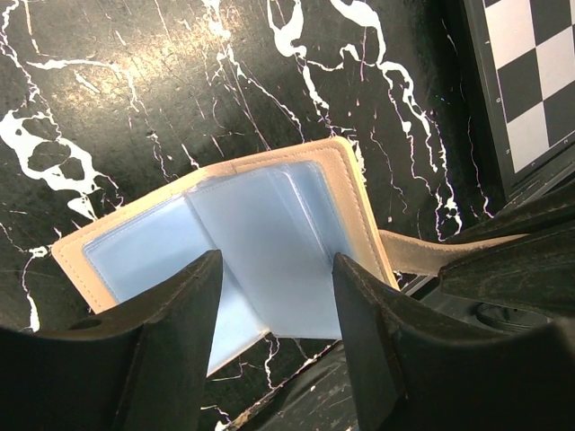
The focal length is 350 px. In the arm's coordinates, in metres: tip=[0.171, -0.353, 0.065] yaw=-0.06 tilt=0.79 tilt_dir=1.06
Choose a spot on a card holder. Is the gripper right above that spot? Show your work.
Card holder: at (272, 220)
Spot straight below the gripper: (262, 251)
Error right in the picture: about 0.001 m
Error up in the picture: about 0.016 m
Picture right, in the arm's axes = (cos(yaw), sin(yaw)) = (cos(-0.06), sin(-0.06)) = (0.998, -0.060)
Picture up, in the arm's axes = (-sin(yaw), cos(yaw)) = (0.060, 0.998)
Move = error right * picture right + error up * picture up = 0.001 * (0.998, -0.060) + 0.016 * (0.060, 0.998) = (0.002, 0.016) m
Target = tip + move = (0.171, -0.353) + (0.002, 0.016) = (0.173, -0.337) m
Distance to move = sqrt(0.002^2 + 0.016^2) = 0.016 m
Lined up (within 0.02 m)? 0.016 < 0.02, so yes
